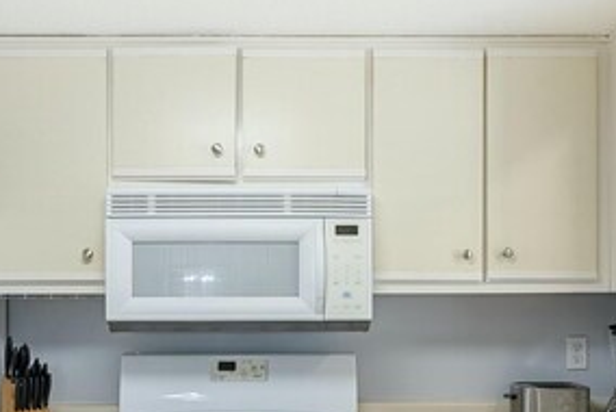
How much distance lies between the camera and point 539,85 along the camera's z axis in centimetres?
236

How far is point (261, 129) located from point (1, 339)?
3.77ft

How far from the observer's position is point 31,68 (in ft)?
7.19

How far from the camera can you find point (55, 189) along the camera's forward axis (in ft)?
7.08

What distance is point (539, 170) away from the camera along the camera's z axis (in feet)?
7.67

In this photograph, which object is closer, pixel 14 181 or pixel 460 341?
pixel 14 181

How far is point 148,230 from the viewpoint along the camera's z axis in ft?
6.91

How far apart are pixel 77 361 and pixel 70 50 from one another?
1.05 m

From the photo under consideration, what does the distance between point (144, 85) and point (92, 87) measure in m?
0.16

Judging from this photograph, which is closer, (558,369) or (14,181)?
(14,181)

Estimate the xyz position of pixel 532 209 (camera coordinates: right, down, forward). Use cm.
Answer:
(70, 2, 232)

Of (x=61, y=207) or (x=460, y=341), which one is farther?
(x=460, y=341)

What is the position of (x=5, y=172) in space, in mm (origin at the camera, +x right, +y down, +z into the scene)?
(-944, -104, 2148)

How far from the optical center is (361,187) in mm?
2235

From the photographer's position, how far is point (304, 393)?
7.80 feet

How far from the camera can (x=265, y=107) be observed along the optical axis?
226 centimetres

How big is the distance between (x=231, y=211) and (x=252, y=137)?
9.8 inches

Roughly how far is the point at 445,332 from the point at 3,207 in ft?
5.14

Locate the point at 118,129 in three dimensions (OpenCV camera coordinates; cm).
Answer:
(-60, -24, 220)

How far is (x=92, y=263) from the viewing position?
2.15 m

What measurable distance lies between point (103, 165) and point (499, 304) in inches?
57.8
